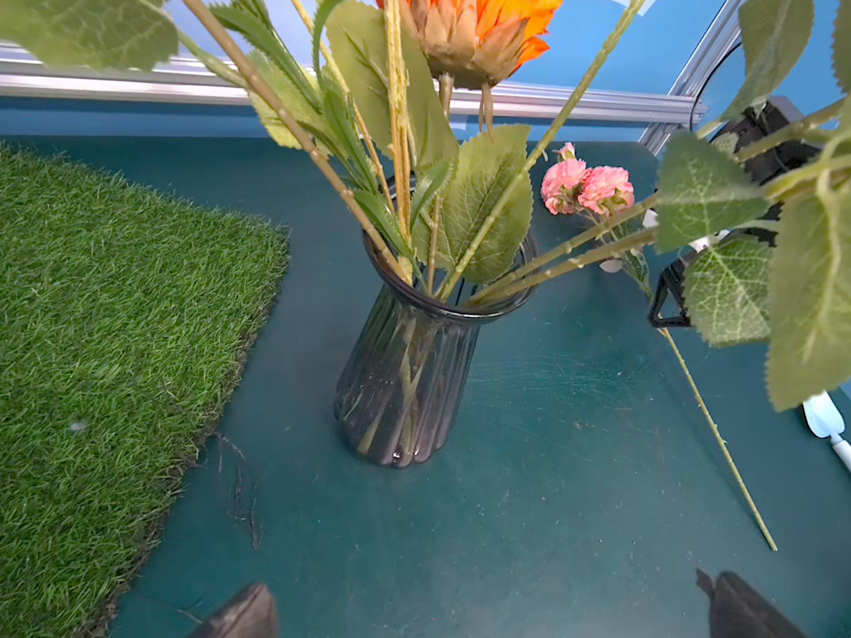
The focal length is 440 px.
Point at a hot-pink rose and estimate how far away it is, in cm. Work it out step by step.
Position in the image: (604, 184)
Opposite edges: (582, 188), (633, 192)
Apparent span = √((633 - 582)² + (192 - 188)²) = 51 px
True span ≈ 6.8 cm
Distance from the camera = focal length × true span / apparent span = 440 × 6.8 / 51 = 58.7 cm
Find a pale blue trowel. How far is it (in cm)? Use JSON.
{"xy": [826, 423], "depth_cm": 55.3}
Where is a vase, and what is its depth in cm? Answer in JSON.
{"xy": [404, 375], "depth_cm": 27.6}
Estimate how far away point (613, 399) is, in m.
0.478
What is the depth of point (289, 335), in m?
0.388
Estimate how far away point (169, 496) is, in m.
0.299
